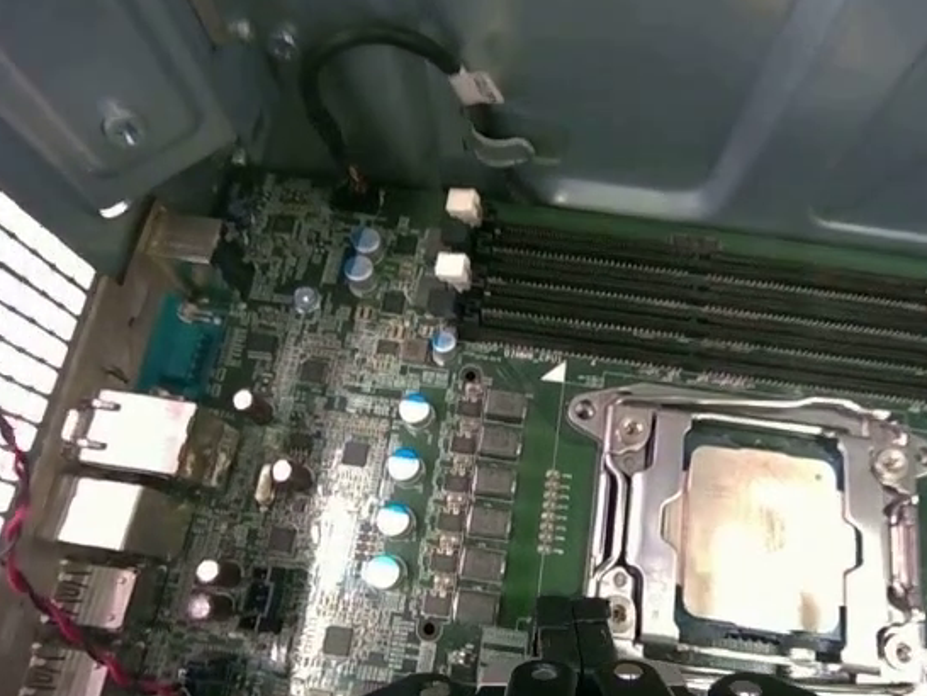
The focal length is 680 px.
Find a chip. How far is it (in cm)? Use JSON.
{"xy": [481, 564], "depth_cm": 16.6}
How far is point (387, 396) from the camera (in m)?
0.183
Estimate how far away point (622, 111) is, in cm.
17.0
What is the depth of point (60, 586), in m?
0.149
